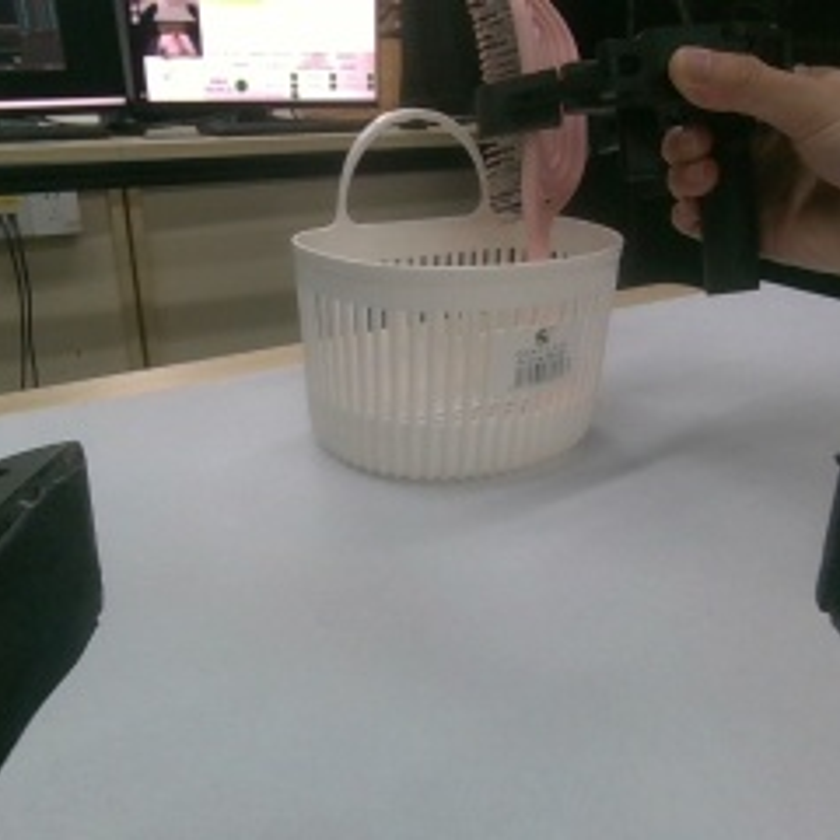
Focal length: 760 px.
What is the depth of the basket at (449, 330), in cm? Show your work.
Real size ≈ 13.9 cm
Edge pixels: (299, 275), (603, 325)
Size in the image = √((603 - 299)² + (325 - 275)²) = 308 px
Depth = focal length · real size / size in the image = 760 · 13.9 / 308 = 34.3 cm
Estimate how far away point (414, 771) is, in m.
0.20
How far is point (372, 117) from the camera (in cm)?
190.2
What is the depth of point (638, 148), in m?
0.34
